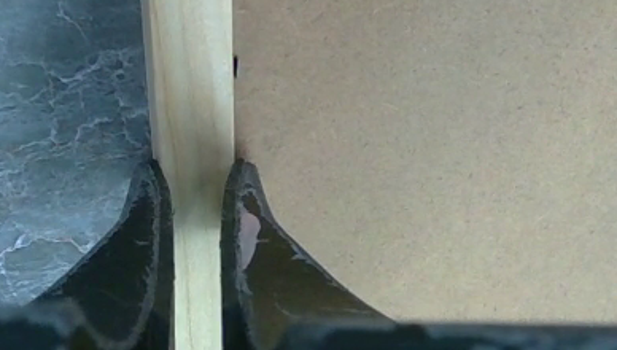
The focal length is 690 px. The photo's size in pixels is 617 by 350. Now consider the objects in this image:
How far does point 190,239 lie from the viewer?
0.10 m

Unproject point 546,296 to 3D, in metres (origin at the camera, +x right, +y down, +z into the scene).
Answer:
(0.065, 0.033, 0.208)

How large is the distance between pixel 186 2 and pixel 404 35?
5.1 cm

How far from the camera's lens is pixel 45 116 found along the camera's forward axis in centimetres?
13.7

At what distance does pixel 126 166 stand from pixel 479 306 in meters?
0.11

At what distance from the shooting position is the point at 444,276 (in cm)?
19.0

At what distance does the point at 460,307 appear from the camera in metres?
0.20

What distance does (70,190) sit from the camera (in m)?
0.15

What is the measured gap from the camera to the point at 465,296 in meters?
0.20

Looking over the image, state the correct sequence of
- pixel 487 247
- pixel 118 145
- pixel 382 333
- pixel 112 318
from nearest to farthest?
pixel 382 333 → pixel 112 318 → pixel 118 145 → pixel 487 247

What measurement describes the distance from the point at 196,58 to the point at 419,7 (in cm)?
5.0

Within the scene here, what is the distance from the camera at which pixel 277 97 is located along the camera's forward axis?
0.15 meters

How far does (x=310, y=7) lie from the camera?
137mm

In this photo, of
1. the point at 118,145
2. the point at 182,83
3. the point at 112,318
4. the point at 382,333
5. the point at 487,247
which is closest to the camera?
the point at 382,333

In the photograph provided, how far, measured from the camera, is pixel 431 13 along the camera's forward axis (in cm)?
14.6

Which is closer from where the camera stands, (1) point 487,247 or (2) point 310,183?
(2) point 310,183

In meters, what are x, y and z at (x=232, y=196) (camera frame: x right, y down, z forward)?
(-0.013, 0.004, 0.119)

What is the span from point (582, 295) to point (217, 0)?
0.15 m

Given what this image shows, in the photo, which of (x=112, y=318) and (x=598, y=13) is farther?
(x=598, y=13)

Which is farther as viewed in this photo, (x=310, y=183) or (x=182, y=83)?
(x=310, y=183)

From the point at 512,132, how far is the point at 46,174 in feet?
0.35

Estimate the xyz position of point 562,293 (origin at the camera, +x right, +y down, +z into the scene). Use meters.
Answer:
(0.070, 0.032, 0.209)

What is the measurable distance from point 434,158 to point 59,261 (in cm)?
9.1
